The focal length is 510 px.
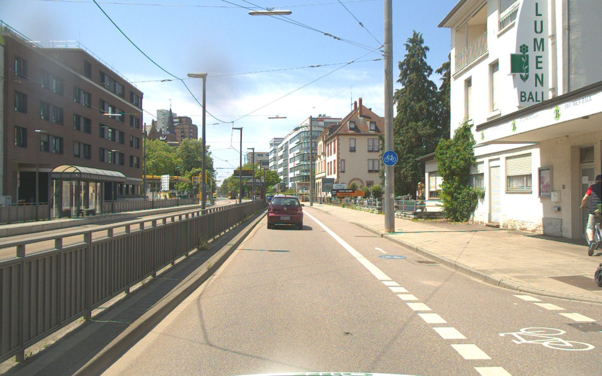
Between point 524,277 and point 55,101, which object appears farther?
point 55,101

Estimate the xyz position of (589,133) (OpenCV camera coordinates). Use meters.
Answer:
(8.24, -1.41, 14.68)

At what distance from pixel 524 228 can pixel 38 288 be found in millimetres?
17687

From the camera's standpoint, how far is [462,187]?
24.4 m

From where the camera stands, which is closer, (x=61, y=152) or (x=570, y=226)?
(x=570, y=226)

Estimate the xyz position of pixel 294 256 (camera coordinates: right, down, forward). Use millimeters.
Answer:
(-288, 1761, 13037)

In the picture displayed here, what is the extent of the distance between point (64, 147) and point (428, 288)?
52330mm

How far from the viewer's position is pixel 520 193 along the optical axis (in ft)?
62.2

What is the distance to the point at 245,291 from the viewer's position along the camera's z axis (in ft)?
26.2

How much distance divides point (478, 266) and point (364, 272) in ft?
8.33

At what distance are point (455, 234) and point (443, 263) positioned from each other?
695 cm

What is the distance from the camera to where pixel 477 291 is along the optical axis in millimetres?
8192

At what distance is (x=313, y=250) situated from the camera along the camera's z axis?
576 inches

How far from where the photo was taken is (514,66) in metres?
16.5

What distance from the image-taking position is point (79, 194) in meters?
33.0

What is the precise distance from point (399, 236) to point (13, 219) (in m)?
18.9

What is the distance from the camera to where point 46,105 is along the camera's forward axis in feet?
163

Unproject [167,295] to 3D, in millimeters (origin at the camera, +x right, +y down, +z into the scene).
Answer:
(-1928, 1470, 7032)

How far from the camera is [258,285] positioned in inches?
338

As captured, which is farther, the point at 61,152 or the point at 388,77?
the point at 61,152

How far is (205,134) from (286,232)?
26.5 feet

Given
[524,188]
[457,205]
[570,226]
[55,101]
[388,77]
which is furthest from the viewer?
[55,101]

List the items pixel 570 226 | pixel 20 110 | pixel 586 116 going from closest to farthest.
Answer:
pixel 586 116, pixel 570 226, pixel 20 110
